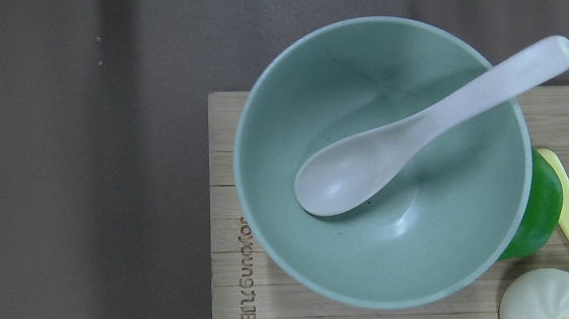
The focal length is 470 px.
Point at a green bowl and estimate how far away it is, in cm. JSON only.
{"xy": [409, 247], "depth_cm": 24.9}
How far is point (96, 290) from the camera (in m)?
0.321
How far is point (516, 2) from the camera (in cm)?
33.1
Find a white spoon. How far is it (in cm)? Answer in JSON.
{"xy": [356, 167], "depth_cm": 25.3}
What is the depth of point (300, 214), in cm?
25.6
